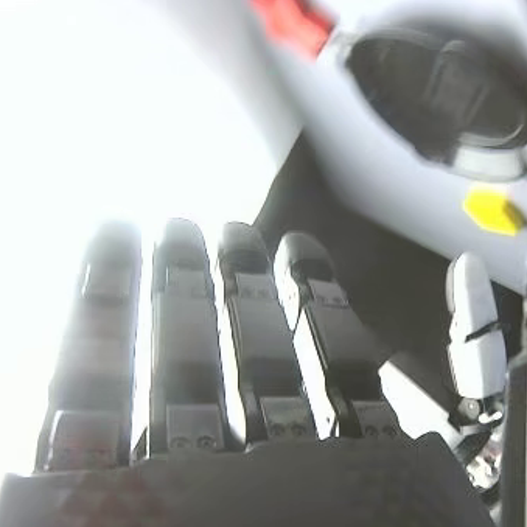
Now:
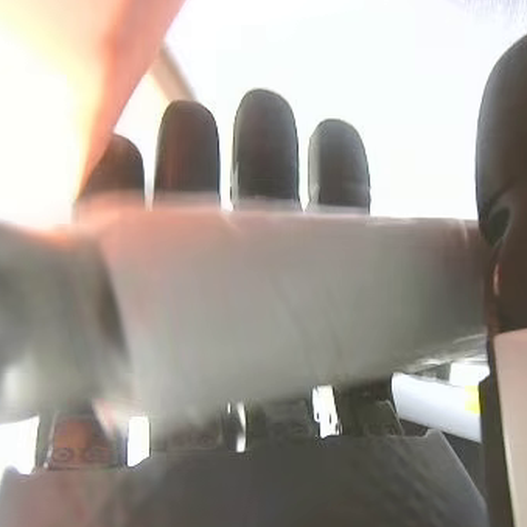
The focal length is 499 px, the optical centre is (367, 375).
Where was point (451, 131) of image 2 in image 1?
out of view
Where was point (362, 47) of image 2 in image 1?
out of view
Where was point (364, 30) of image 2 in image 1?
out of view
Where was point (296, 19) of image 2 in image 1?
out of view
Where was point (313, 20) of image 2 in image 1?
out of view
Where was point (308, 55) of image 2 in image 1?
out of view
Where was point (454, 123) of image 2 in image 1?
out of view
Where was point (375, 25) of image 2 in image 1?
out of view
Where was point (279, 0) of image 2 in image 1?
out of view
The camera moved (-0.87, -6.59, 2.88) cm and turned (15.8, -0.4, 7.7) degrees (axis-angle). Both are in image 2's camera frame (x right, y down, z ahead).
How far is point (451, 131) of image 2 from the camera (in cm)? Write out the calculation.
Match in image 1: out of view, so can't triangulate
Depth by eye ≈ 18.6 cm
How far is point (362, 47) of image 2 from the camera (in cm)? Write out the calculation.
Match in image 1: out of view, so can't triangulate
Depth by eye ≈ 16.3 cm
